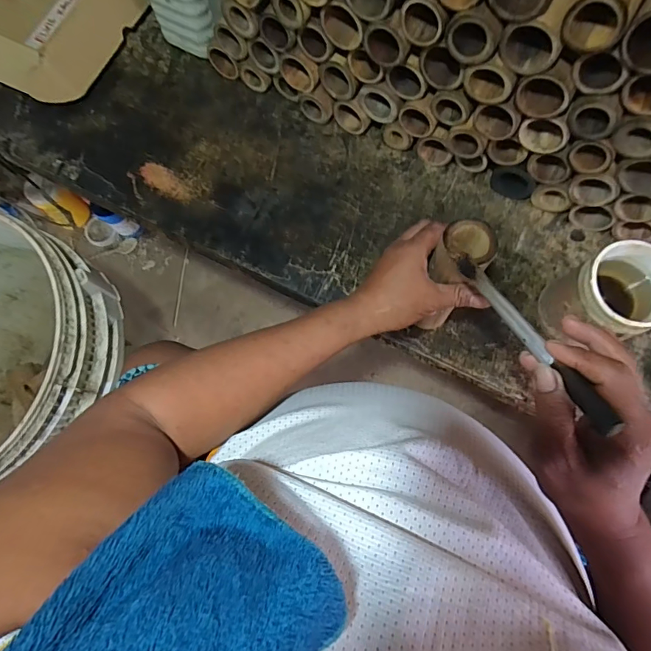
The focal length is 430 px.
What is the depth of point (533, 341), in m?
0.322
